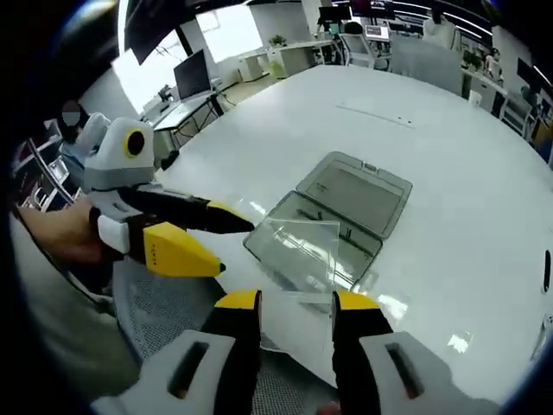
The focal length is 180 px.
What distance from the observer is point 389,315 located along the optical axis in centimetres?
19.2

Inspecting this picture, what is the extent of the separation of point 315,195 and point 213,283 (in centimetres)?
24.0

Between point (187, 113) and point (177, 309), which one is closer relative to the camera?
point (177, 309)

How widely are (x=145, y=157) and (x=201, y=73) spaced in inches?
31.03

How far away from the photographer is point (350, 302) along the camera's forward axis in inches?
3.45

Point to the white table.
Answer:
[449, 259]

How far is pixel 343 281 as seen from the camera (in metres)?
0.236

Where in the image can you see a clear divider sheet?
(298, 255)

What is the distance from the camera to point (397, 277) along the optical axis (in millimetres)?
218

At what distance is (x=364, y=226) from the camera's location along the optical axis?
0.231 meters

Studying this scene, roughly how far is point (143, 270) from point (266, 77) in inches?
189.24

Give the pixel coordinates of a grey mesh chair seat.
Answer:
[164, 311]

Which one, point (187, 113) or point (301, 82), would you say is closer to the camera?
point (187, 113)

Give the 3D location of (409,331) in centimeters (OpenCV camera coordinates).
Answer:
(16.2, 16.6, 16.8)

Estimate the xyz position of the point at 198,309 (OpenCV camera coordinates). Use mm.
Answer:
(-147, 156, 230)

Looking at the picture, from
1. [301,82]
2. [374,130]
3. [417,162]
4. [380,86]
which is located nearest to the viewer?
[417,162]

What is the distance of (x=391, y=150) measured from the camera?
0.356 metres

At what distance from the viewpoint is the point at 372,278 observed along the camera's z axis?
0.192 m

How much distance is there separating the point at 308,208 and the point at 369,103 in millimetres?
475

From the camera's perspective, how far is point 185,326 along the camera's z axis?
0.619 feet
